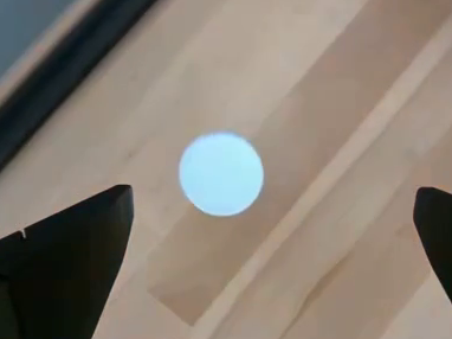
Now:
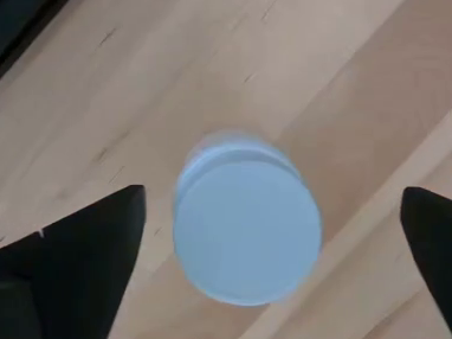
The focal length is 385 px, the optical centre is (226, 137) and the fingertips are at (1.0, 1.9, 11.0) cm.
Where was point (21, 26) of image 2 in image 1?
[78, 71]
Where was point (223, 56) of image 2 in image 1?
[205, 90]
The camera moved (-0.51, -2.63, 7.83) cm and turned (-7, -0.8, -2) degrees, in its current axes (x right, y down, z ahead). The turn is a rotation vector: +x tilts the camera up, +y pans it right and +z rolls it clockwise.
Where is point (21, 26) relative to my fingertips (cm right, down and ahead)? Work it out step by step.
In image 1: (78, 71)
Lens distortion: small
Corrected for the turn = (78, 71) rotated by (7, 0.8, 2) degrees = (83, 17)
Disparity in x = 83 - 21 = 62 px
Pixels from centre = 83 - 226 = -143 px
Depth = (focal length · move right - pixels from centre · move ahead) / disparity = (385 · (-0.51) - (-143) · 7.83) / 62 = (-196.35 - (-1119.69)) / 62 = 923.34 / 62 = 14.9 cm
Right of the camera = (x - centre x) · depth / focal length = (21 - 226) · 14.9 / 385 = -7.9 cm
Down from the camera = (y - centre y) · depth / focal length = (26 - 137) · 14.9 / 385 = -4.3 cm
Offset = (right, down, depth) - fingertips = (-7.9, -4.3, 14.9) - (1.0, 1.9, 11.0) = (-8.9, -6.2, 3.9) cm
Between the fingers? no
